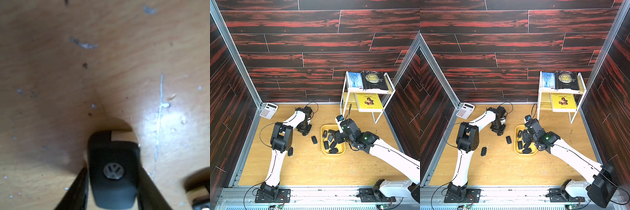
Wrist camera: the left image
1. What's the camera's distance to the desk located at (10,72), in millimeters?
63
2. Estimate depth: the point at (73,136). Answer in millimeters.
79
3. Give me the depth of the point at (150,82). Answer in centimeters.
6.2
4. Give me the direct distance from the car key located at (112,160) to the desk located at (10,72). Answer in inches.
2.8
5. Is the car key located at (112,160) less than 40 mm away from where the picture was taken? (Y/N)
N.
